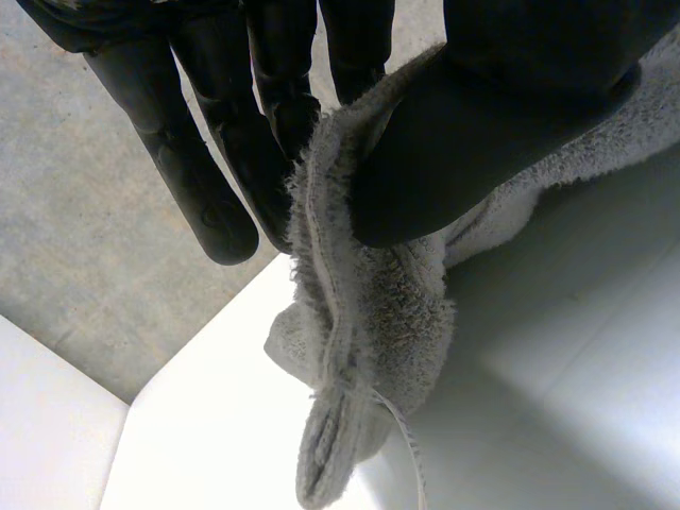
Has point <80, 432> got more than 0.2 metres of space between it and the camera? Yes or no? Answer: Yes
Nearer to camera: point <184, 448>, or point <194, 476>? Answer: Point <194, 476>
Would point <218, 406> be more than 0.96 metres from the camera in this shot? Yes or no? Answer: No
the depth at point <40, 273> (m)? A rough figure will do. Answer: 0.59 metres
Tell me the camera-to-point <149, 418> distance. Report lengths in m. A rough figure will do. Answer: 0.54 metres
